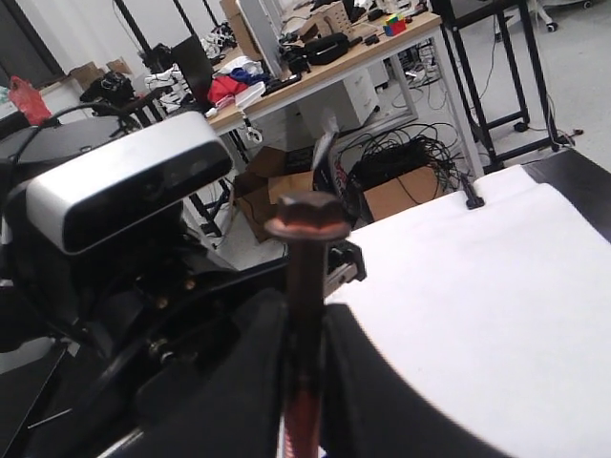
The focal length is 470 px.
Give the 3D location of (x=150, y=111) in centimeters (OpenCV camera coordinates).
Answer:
(-81.2, -50.4, 245.1)

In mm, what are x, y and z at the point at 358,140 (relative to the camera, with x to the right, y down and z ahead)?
(337, -435, 3030)

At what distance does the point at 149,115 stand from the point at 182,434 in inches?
102.02

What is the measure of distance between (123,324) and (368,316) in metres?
0.379

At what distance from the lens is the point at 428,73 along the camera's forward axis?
341.0cm

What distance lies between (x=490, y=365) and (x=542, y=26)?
3562 mm

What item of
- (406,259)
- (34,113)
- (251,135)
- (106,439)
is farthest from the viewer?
(34,113)

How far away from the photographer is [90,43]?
175.22 inches

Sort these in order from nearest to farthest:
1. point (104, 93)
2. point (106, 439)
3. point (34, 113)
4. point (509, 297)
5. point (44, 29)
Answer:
1. point (106, 439)
2. point (509, 297)
3. point (104, 93)
4. point (34, 113)
5. point (44, 29)

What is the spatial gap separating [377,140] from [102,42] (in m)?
3.123

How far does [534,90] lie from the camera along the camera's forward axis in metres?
2.496

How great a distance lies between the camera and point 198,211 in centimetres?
285.2

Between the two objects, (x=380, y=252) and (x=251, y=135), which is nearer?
(x=380, y=252)

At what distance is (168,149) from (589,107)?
2459 millimetres

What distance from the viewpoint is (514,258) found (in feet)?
1.670

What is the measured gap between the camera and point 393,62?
117.41 inches

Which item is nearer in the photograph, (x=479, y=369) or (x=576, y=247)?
(x=479, y=369)

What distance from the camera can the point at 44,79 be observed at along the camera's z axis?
3878 millimetres

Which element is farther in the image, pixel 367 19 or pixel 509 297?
pixel 367 19

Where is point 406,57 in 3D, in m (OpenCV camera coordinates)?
(0.736, -1.108, 3.472)

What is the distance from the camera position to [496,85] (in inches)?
109.82

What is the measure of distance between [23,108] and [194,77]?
5.875 ft

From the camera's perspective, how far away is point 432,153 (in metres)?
2.129
